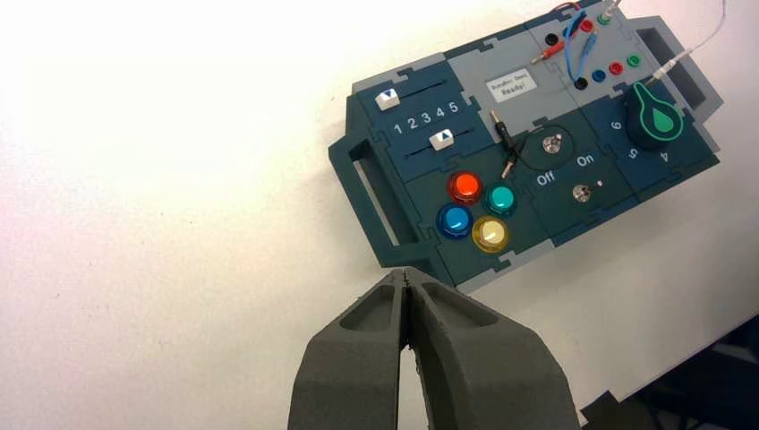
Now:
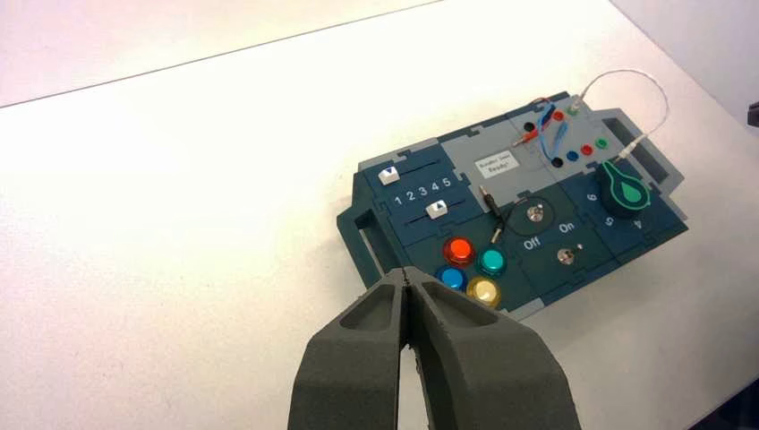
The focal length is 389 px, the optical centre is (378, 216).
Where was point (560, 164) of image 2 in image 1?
[584, 86]
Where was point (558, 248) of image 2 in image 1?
[574, 184]
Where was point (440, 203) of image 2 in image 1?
[446, 133]
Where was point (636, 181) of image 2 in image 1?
[670, 107]
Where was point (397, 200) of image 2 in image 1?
[397, 128]
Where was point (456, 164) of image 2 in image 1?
[465, 85]
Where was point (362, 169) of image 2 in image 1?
[356, 91]
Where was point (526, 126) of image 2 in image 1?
[548, 39]
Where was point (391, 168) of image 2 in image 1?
[390, 91]
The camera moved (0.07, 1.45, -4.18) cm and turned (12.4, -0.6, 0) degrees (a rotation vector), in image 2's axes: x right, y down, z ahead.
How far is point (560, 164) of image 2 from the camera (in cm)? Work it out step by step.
Same point in image 1: (584, 86)
Lens distortion: small
Without the rotation = (584, 86) rotated by (-12.4, 0.6, 0) degrees = (580, 174)
Shift in x = 580 - 560 = 20 px
Pixels from centre = 580 - 378 = 202 px
Depth = (focal length × move right - pixels from centre × move ahead) / shift = (389 × 0.07 - 202 × (-4.18)) / 20 = (27.23 - (-844.36)) / 20 = 871.59 / 20 = 43.6 cm
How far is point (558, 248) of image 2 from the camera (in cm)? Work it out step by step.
Same point in image 1: (574, 184)
Lens distortion: small
Without the rotation = (574, 184) rotated by (-12.4, 0.6, 0) degrees = (580, 269)
Shift in x = 580 - 558 = 22 px
Pixels from centre = 580 - 378 = 202 px
Depth = (focal length × move right - pixels from centre × move ahead) / shift = (389 × 0.07 - 202 × (-4.18)) / 22 = (27.23 - (-844.36)) / 22 = 871.59 / 22 = 39.6 cm
